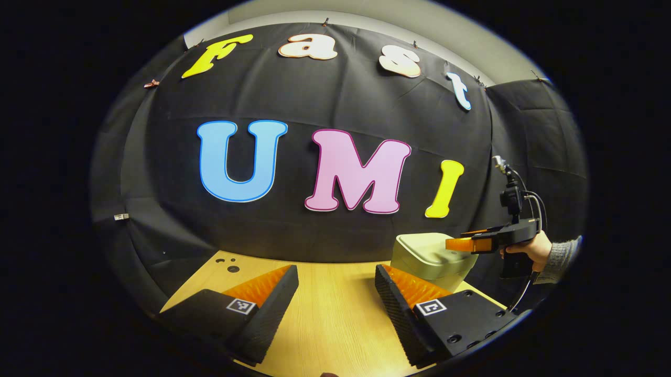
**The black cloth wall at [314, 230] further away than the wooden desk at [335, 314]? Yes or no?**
Yes.

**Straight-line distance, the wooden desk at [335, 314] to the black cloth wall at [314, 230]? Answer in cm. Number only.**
35.7

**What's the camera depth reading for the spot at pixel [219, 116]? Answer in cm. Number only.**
43.3

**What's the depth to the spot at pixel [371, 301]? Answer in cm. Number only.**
46.5

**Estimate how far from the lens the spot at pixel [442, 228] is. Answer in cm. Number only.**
71.9

